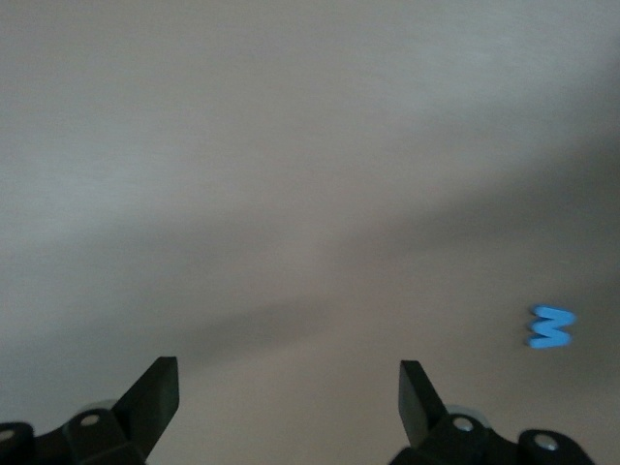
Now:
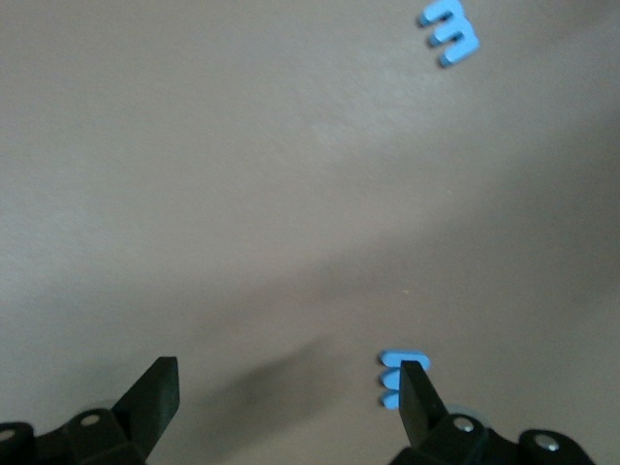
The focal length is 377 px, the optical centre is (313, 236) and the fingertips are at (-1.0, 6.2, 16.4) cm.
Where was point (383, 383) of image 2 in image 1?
[532, 329]
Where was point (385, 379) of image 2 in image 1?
[535, 325]
